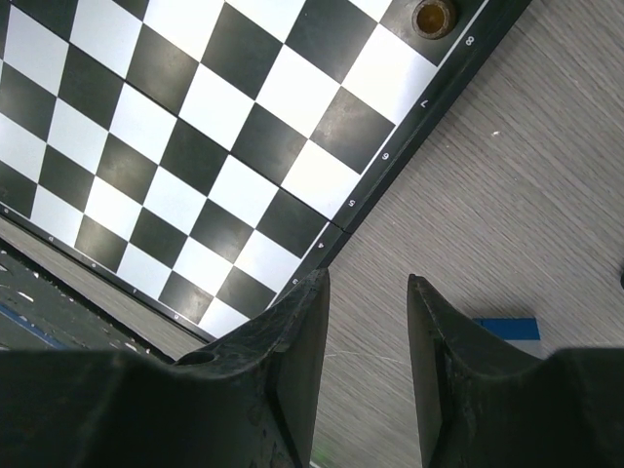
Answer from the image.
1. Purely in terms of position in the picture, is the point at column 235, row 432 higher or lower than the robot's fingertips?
Lower
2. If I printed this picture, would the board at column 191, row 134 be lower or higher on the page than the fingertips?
Higher
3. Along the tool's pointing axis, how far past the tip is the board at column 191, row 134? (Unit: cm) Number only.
10
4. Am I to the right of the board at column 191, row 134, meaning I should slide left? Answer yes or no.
Yes
